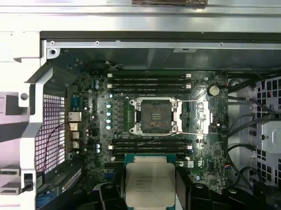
Prompt: So how far away from us is the cpu located at column 149, row 183 in this picture?
Options: 33.7cm | 10.2cm | 15.2cm | 22.6cm
Response: 15.2cm

Prompt: Estimate the distance that separates the cpu located at column 149, row 183 and the socket located at column 154, row 116.
Options: 56.5cm | 19.6cm | 39.7cm | 27.9cm
Response: 19.6cm

Prompt: Checking: how far is the socket located at column 154, row 116 from my camera right now?
Options: 55.5cm | 90.6cm | 34.0cm | 20.8cm
Response: 34.0cm

Prompt: I'd like the distance from the camera to the surface at column 163, row 152.
Options: 59.5cm | 33.9cm
Response: 33.9cm

Prompt: is the surface at column 267, row 62 nearer to camera compared to the surface at column 271, row 37
Options: Yes | No
Response: No

Prompt: Which object has the greater depth, the surface at column 67, row 153 or the surface at column 39, row 127?
Options: the surface at column 67, row 153 | the surface at column 39, row 127
Response: the surface at column 67, row 153

Prompt: How far is the surface at column 39, row 127 to the surface at column 76, row 22?
Options: 25.9cm | 49.3cm
Response: 25.9cm

